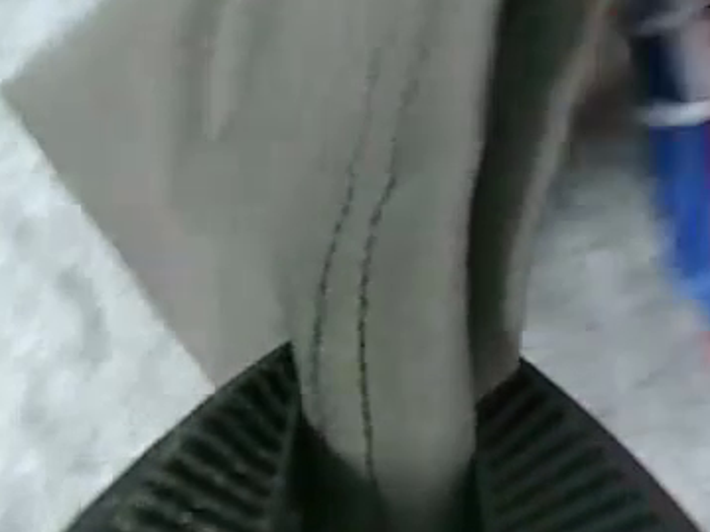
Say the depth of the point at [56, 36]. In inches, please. 9.7
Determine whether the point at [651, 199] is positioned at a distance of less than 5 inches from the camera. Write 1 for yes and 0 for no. 0
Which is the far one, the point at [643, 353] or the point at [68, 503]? point at [68, 503]
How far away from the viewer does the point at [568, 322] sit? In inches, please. 9.4
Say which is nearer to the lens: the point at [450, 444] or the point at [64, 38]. point at [450, 444]
